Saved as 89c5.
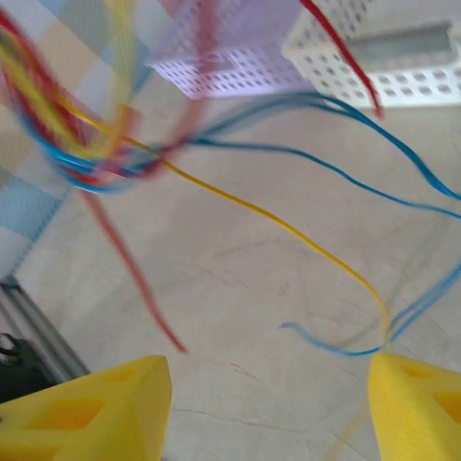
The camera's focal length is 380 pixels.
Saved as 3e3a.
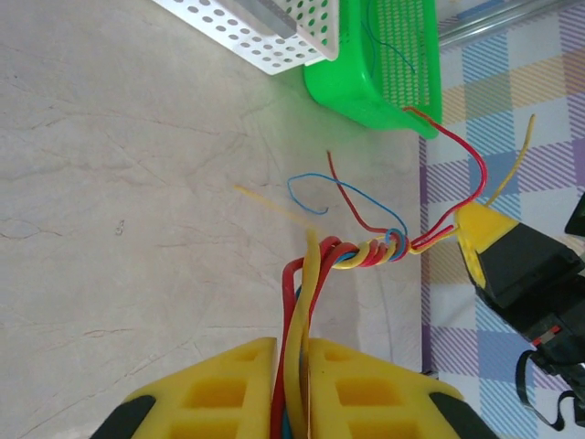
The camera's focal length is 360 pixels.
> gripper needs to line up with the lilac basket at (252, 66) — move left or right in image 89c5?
left
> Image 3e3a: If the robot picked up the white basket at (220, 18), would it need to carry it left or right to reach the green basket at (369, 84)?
right
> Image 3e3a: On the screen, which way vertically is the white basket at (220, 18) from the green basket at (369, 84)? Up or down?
up
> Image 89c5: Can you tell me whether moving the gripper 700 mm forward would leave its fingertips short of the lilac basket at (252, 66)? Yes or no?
no
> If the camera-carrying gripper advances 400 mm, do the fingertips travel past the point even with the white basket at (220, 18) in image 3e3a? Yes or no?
yes
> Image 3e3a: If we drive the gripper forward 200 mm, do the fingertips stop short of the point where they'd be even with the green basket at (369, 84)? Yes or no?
yes
